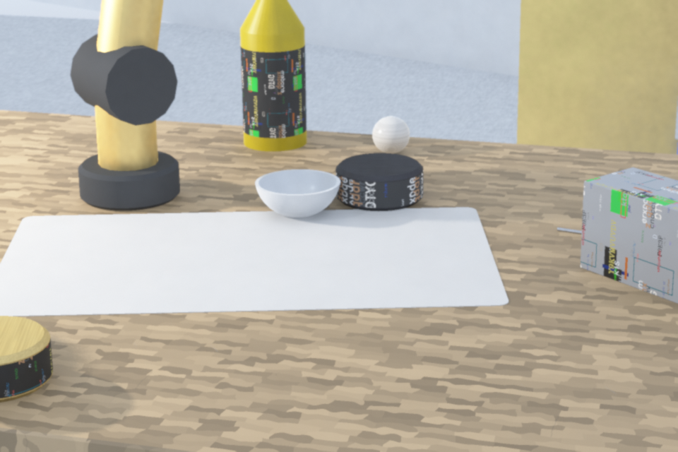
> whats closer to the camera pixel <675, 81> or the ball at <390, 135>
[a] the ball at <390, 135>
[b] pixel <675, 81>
a
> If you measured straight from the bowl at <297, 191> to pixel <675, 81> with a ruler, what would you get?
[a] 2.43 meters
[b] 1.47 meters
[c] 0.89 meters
b
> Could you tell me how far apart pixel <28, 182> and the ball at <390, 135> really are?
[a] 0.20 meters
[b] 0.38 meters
b
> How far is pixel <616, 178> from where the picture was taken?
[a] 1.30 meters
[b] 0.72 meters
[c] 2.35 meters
a
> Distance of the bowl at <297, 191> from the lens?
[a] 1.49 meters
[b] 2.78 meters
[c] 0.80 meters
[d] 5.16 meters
a
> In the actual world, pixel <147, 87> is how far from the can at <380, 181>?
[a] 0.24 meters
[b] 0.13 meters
a
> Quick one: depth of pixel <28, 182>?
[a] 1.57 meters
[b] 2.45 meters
a
